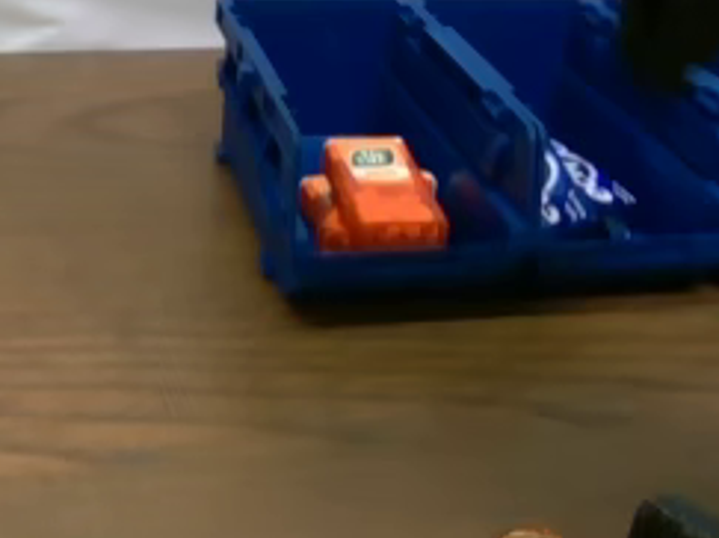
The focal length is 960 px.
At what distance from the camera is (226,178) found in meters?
0.485

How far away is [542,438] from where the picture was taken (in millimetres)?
369

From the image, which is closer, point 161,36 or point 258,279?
point 258,279

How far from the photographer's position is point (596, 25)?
51.2cm

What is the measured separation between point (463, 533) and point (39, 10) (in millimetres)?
408

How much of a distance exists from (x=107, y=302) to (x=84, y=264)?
0.101ft

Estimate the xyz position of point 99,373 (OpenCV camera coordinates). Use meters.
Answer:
(-0.098, 0.040, 0.354)

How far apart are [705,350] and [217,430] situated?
20.6cm

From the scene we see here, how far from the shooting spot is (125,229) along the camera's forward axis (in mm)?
436

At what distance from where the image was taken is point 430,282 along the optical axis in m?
0.406

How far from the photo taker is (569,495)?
34.9 cm

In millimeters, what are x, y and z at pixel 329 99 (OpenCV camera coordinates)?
(-16, -89, 509)

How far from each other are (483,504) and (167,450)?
0.106 m

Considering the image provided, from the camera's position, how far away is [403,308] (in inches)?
16.52

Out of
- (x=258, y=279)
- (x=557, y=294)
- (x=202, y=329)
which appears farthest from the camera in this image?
(x=557, y=294)

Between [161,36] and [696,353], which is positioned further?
[161,36]

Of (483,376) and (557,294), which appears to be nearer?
(483,376)

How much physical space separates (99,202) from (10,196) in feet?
0.143

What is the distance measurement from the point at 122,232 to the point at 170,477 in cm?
14.9

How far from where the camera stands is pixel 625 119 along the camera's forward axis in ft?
1.624

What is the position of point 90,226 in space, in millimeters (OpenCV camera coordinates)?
(-125, -19, 433)

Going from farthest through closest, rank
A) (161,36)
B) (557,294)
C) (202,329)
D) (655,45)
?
(161,36), (557,294), (202,329), (655,45)

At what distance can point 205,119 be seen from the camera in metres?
0.535
